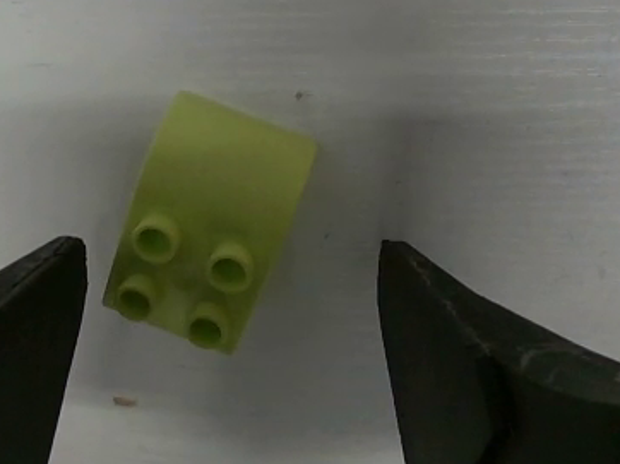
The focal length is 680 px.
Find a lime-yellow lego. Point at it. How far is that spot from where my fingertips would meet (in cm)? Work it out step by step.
Where the fingertips would meet: at (228, 255), depth: about 14.9 cm
Lime-yellow lego: at (214, 221), depth: about 13.2 cm
Ahead = object depth - fingertip depth = 13.2 - 14.9 = -1.7 cm
Right of the fingertips: about -0.2 cm
Down from the fingertips: about -0.8 cm
Straight-line distance = sqrt(ahead^2 + right^2 + down^2) = sqrt((-1.7)^2 + (-0.2)^2 + (-0.8)^2) = 1.9 cm
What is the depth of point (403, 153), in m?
0.140
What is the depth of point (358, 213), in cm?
14.7
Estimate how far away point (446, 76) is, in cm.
13.2
